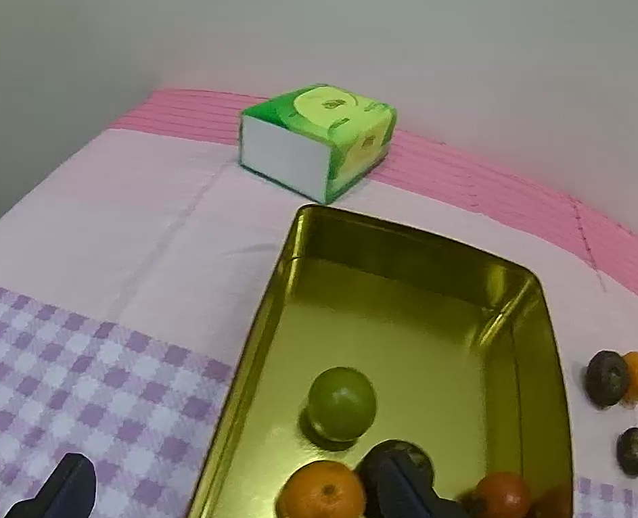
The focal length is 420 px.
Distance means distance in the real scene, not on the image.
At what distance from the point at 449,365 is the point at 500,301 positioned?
73 millimetres

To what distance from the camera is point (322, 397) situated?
192mm

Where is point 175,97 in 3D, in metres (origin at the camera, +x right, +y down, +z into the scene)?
(-0.178, -0.223, 0.508)

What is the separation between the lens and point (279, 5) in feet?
1.460

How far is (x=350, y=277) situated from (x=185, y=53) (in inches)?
16.17

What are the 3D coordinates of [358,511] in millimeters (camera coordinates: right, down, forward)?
(22, 109, 160)

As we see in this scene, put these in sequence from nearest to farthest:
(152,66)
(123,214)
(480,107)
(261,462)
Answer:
1. (261,462)
2. (123,214)
3. (480,107)
4. (152,66)

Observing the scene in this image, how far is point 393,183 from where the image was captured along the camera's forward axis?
0.414 m

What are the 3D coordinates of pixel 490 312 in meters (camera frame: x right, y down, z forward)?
(0.131, 0.035, 0.298)

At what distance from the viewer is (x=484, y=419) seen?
232 millimetres

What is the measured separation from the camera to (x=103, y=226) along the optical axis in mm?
302

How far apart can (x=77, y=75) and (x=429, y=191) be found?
0.543m

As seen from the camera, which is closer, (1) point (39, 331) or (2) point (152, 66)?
(1) point (39, 331)

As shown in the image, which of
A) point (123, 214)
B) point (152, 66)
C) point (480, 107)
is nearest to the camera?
point (123, 214)

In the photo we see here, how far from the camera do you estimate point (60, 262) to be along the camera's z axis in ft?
0.877

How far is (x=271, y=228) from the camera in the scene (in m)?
0.325

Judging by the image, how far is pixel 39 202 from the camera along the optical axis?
0.318m

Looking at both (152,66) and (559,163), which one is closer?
(559,163)

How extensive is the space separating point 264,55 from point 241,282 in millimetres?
354

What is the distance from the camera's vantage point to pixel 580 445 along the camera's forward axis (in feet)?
0.755

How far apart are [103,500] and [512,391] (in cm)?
25.6

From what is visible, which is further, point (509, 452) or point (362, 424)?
point (509, 452)

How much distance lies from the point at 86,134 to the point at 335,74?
42.6 centimetres
